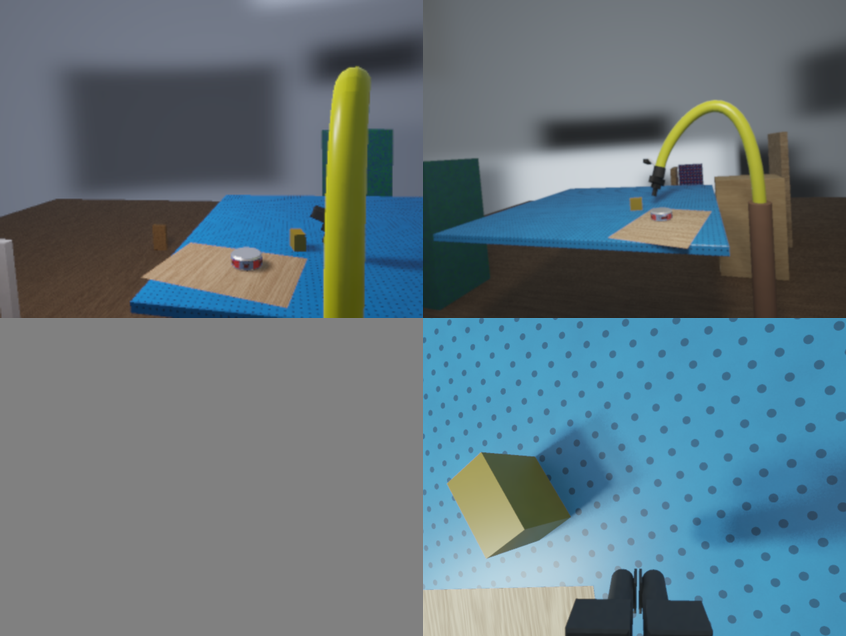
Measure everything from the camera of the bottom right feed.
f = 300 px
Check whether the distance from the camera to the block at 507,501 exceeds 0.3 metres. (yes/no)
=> No.
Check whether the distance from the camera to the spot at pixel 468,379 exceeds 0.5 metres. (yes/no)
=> No.
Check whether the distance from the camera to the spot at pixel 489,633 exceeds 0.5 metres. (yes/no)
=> No.
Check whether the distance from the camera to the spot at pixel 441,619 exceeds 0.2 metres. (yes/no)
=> Yes.
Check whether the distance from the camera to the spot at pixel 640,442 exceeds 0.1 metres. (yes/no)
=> Yes.
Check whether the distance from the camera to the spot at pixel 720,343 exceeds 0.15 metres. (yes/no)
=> Yes.
